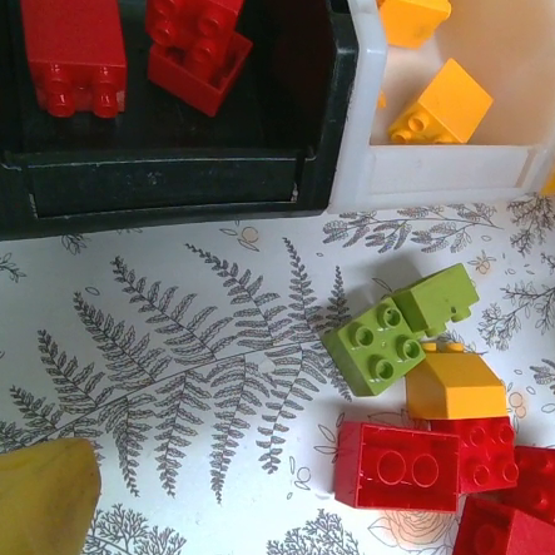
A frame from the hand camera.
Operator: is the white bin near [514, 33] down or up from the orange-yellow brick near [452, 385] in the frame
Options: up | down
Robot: up
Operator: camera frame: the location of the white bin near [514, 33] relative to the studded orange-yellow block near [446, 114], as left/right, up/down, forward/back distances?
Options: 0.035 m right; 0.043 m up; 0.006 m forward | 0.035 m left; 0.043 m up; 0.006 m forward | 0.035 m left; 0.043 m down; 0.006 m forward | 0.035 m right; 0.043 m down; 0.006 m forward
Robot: 0.035 m right; 0.043 m up; 0.006 m forward
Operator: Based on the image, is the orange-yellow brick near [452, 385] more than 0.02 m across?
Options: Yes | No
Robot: Yes
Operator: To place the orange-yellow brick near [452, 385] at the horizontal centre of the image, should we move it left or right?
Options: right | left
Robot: left
